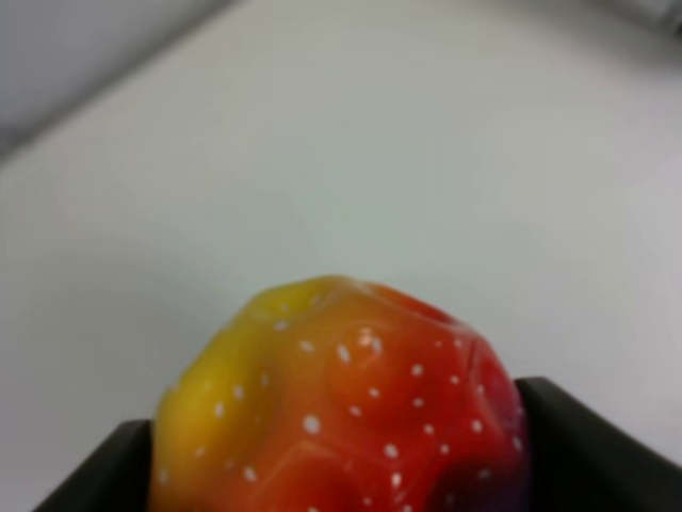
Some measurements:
### Give an estimate of the distance between the point at x=225, y=319 and the point at x=305, y=22. Measure in inches. A rough figure will do. Just the number.
5

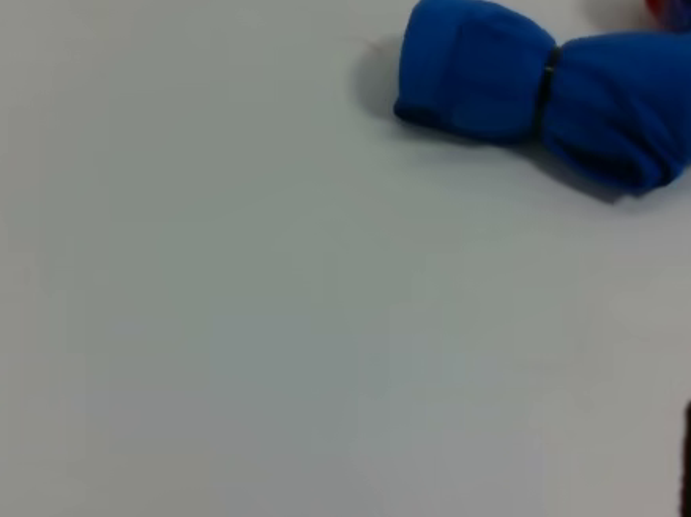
### Give an estimate of the distance between the point at x=347, y=205 and the cloth near x=570, y=93. Measure in inches. A rough figure will do. Just the number.
4

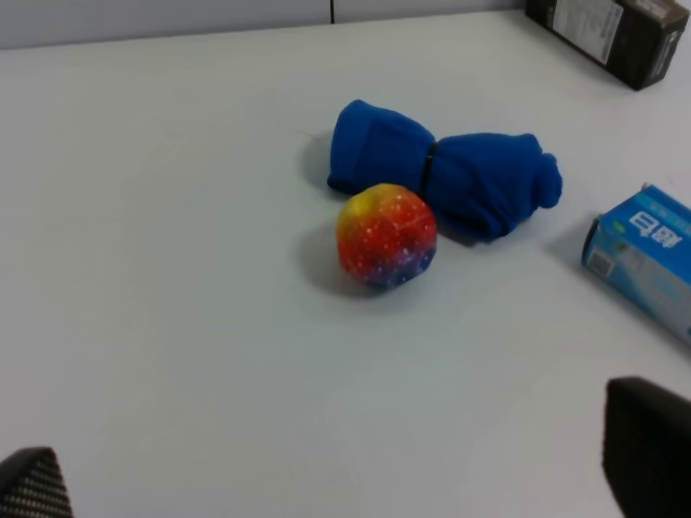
### Give an estimate of the distance between the cloth near x=443, y=174 and the point at x=422, y=91. Measure in inches. A rough figure will do. Just the number.
7

